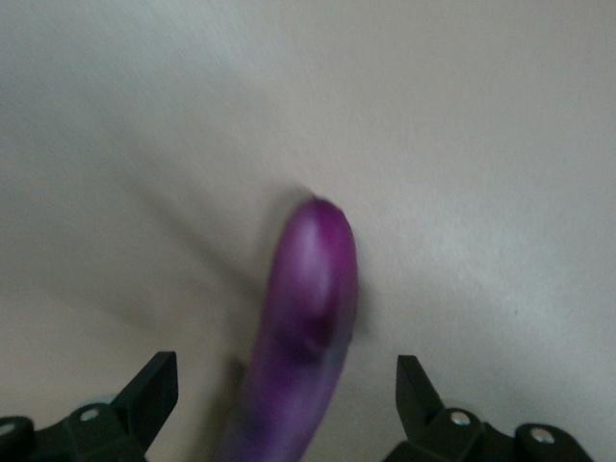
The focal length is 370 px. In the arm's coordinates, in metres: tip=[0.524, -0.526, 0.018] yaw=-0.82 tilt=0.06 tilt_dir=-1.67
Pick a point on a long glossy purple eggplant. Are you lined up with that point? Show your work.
Long glossy purple eggplant: pixel (294, 370)
Spot straight below the gripper: (287, 376)
Offset right in the image: about 0.004 m
Offset up in the image: about 0.013 m
Image right, in the arm's axes = (cos(yaw), sin(yaw)) = (cos(-0.82), sin(-0.82)) = (0.682, -0.731)
Image up, in the arm's axes = (-sin(yaw), cos(yaw)) = (0.731, 0.682)
Move = offset right * image right + offset up * image up = 0.004 * (0.682, -0.731) + 0.013 * (0.731, 0.682) = (0.012, 0.006) m
Goal = tip + move = (0.524, -0.526) + (0.012, 0.006) = (0.536, -0.520) m
Distance to move = sqrt(0.012^2 + 0.006^2) = 0.013 m
Lined up (within 0.02 m)? 0.013 < 0.02, so yes
